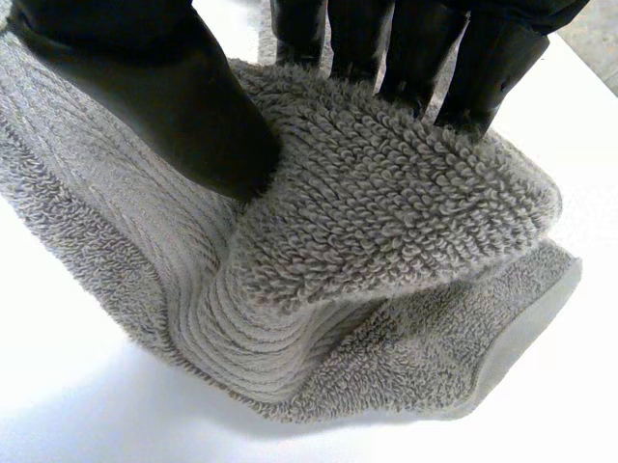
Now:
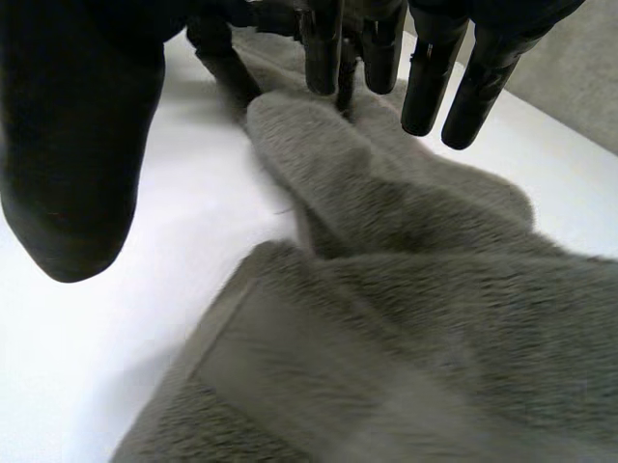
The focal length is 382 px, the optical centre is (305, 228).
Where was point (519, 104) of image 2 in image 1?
[612, 103]
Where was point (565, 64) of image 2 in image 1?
out of view
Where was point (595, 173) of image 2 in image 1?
out of view
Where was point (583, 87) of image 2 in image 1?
out of view
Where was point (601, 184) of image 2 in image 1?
out of view
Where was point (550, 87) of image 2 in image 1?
out of view
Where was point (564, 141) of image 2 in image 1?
out of view
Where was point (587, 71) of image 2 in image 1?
out of view
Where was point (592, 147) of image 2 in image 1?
out of view
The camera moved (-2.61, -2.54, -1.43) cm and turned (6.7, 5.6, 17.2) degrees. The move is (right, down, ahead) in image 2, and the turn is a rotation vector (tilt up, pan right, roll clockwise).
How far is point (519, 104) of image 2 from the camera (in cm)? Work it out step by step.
Same point in image 1: (612, 103)
Lens distortion: small
Corrected for the turn = (612, 103) rotated by (-6.7, -5.6, -17.2) degrees = (507, 86)
Disparity in y = 86 - 104 = -18 px
Pixels from centre = 86 - 228 = -142 px
Depth = (focal length * move down - pixels from centre * move ahead) / disparity = (382 * (-2.54) - (-142) * (-1.43)) / (-18) = (-970.28 - 203.06) / (-18) = -1173.34 / (-18) = 65.2 cm
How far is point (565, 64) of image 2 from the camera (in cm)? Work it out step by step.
Same point in image 1: out of view, so can't triangulate
Estimated depth ≈ 60.4 cm
